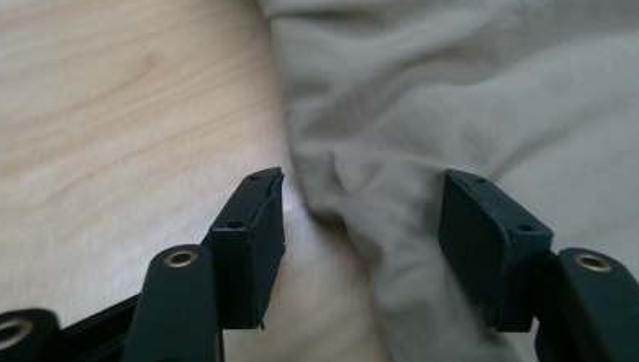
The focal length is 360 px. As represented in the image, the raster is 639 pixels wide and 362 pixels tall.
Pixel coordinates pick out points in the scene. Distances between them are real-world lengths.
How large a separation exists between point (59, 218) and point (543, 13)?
18.8 cm

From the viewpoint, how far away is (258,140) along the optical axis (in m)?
0.125

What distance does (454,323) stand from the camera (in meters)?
0.081

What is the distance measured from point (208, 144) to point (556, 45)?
0.445 feet

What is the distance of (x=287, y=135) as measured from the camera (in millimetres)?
114

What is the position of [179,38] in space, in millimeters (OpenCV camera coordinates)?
(-58, -59, 148)

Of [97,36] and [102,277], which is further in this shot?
[97,36]

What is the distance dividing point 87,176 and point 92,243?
2.4 centimetres

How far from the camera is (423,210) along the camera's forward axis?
0.310 feet

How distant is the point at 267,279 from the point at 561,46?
13.8 centimetres

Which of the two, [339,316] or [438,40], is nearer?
[339,316]

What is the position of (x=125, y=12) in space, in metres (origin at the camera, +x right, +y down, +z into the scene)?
(-0.084, -0.073, 0.154)

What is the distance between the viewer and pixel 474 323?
0.081m

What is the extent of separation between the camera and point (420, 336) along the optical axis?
3.16 inches

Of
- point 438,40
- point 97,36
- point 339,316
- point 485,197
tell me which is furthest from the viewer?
point 97,36

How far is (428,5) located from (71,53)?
140mm

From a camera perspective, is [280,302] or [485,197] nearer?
[485,197]

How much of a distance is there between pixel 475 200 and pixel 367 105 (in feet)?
0.150

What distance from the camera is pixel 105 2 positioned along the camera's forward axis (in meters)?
0.157

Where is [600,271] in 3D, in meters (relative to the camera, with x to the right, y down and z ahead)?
(0.050, 0.016, 0.062)

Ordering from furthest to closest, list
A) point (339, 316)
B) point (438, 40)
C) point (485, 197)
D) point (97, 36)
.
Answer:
1. point (97, 36)
2. point (438, 40)
3. point (339, 316)
4. point (485, 197)

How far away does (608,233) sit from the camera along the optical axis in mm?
93

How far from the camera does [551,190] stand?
97 mm
